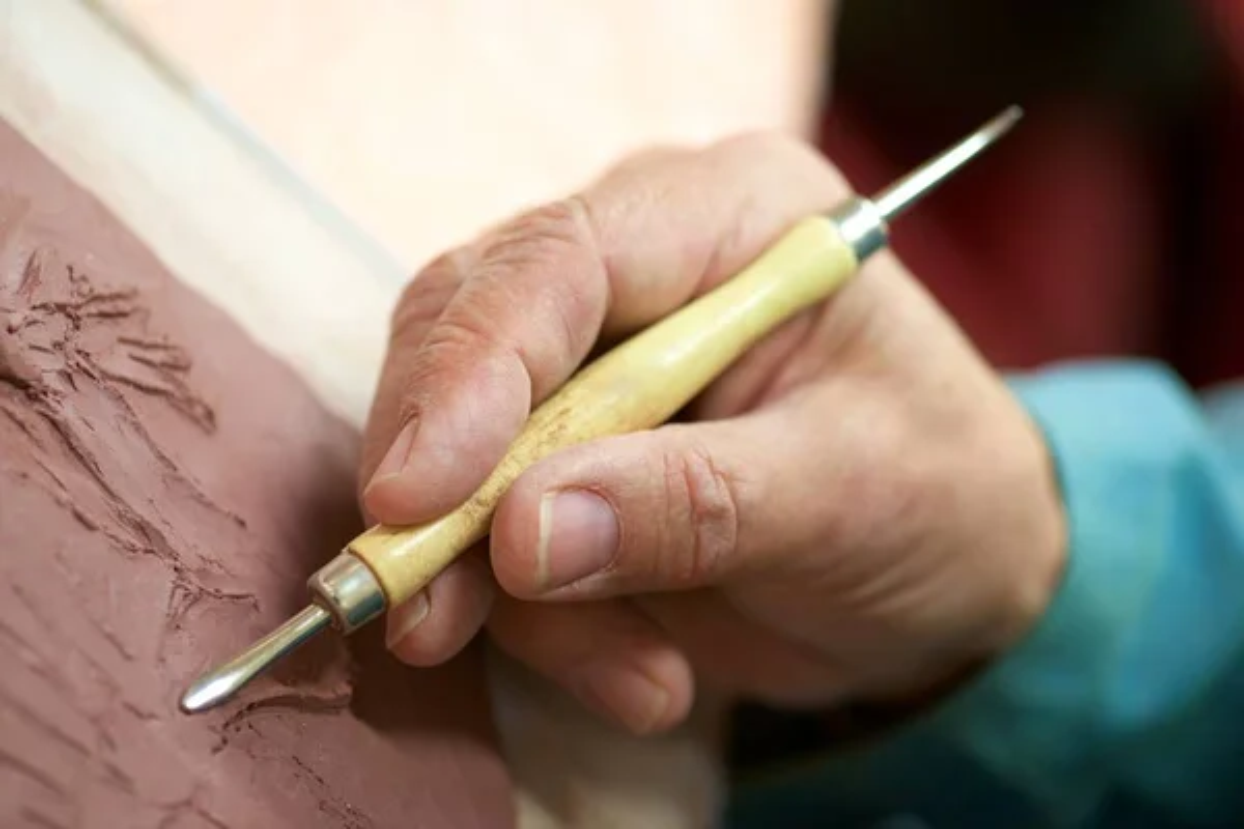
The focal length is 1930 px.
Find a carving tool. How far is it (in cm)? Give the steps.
Pixel: (604, 405)
Edge pixels: (187, 709), (1021, 112)
Apparent span = √((1021 − 187)² + (709 − 112)²) = 1026 px
Real span ≈ 14.7 cm
Distance = focal length × real span ÷ apparent span = 1930 × 14.7 ÷ 1026 = 27.7 cm
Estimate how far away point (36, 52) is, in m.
0.294
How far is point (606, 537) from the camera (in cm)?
26.7
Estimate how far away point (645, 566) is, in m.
0.276
